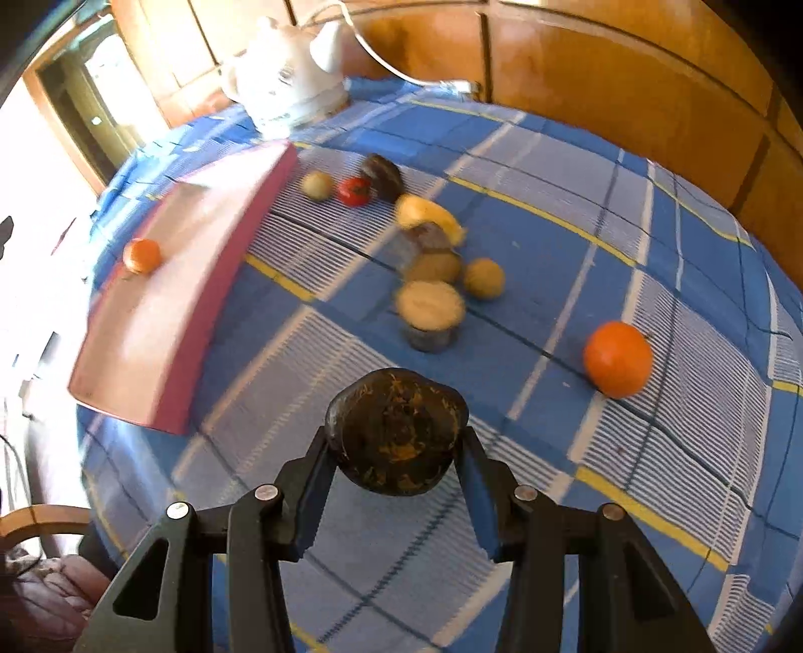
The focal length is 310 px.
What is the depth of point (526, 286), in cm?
17.6
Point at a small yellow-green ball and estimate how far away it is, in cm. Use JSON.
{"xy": [484, 278], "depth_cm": 16.1}
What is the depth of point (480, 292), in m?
0.165
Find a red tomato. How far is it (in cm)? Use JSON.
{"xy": [354, 191], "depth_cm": 21.0}
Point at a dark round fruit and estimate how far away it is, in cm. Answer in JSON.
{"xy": [396, 429], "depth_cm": 10.6}
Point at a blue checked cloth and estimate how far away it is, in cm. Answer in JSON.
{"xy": [577, 241], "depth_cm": 18.5}
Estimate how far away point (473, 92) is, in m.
0.316
